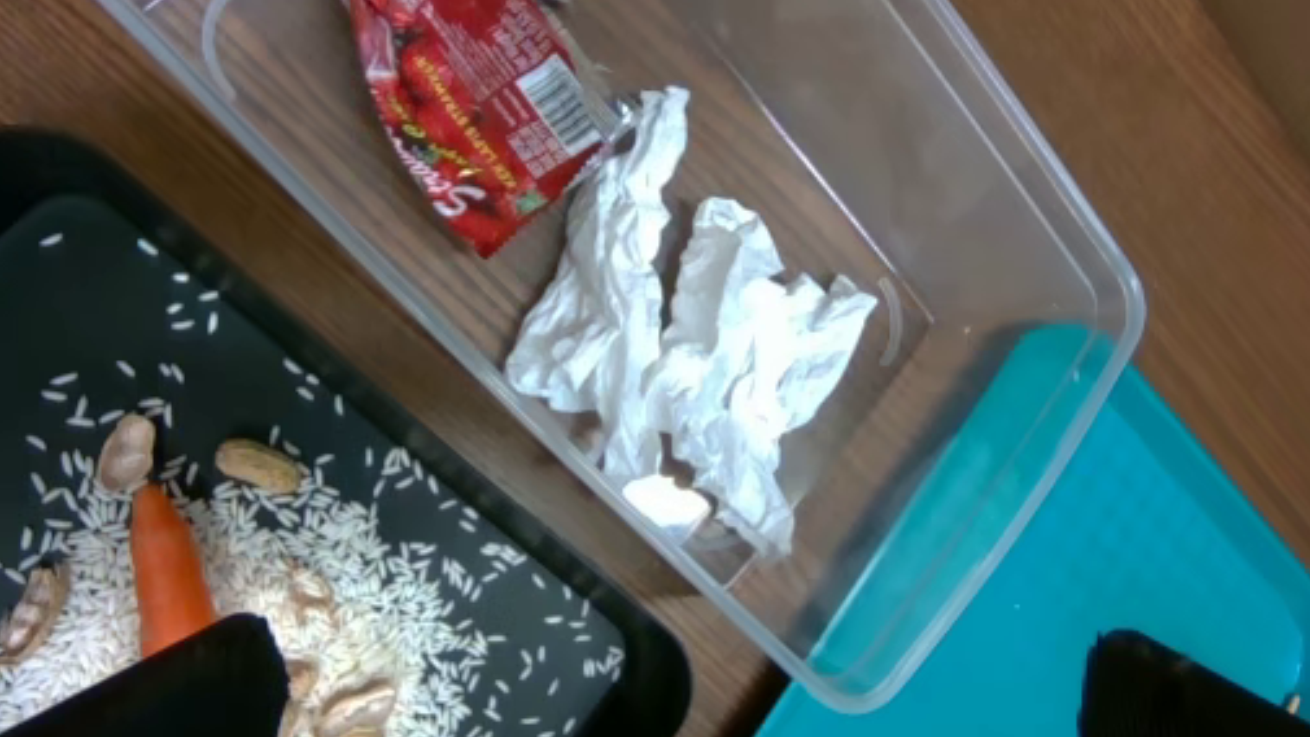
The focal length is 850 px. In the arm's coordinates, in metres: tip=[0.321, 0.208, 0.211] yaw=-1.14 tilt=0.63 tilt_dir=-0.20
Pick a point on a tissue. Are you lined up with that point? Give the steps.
Tissue: at (587, 346)
Where the gripper would land if lowered vertically: (436, 483)
Gap right in the image ~ 0.048 m
Gap up in the image ~ 0.049 m
Image right, in the arm's axes = (cos(yaw), sin(yaw)) = (cos(-1.14), sin(-1.14)) = (0.418, -0.909)
Image up, in the arm's axes = (-sin(yaw), cos(yaw)) = (0.909, 0.418)
Move = gap right * image right + gap up * image up = 0.048 * (0.418, -0.909) + 0.049 * (0.909, 0.418) = (0.065, -0.023) m
Target = tip + move = (0.321, 0.208) + (0.065, -0.023) = (0.386, 0.185) m
Distance to move = sqrt(0.065**2 + (-0.023)**2) = 0.069 m
Lined up (within 0.02 m)? 0.069 >= 0.02, so no
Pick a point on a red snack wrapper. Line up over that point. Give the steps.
Red snack wrapper: at (478, 92)
Where the gripper would land if lowered vertically: (436, 483)
Gap right in the image ~ 0.008 m
Gap up in the image ~ 0.132 m
Image right, in the arm's axes = (cos(yaw), sin(yaw)) = (cos(-1.14), sin(-1.14)) = (0.418, -0.909)
Image up, in the arm's axes = (-sin(yaw), cos(yaw)) = (0.909, 0.418)
Move = gap right * image right + gap up * image up = 0.008 * (0.418, -0.909) + 0.132 * (0.909, 0.418) = (0.123, 0.048) m
Target = tip + move = (0.321, 0.208) + (0.123, 0.048) = (0.444, 0.256) m
Distance to move = sqrt(0.123**2 + 0.048**2) = 0.132 m
Lined up before moving (within 0.02 m)? 0.132 >= 0.02, so no
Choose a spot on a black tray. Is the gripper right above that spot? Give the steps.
Black tray: at (16, 188)
Where the gripper would land if lowered vertically: (436, 483)
Gap right in the image ~ -0.124 m
Gap up in the image ~ 0.091 m
Image right, in the arm's axes = (cos(yaw), sin(yaw)) = (cos(-1.14), sin(-1.14)) = (0.418, -0.909)
Image up, in the arm's axes = (-sin(yaw), cos(yaw)) = (0.909, 0.418)
Move = gap right * image right + gap up * image up = -0.124 * (0.418, -0.909) + 0.091 * (0.909, 0.418) = (0.031, 0.151) m
Target = tip + move = (0.321, 0.208) + (0.031, 0.151) = (0.352, 0.359) m
Distance to move = sqrt(0.031**2 + 0.151**2) = 0.154 m
Lined up (within 0.02 m)? 0.154 >= 0.02, so no
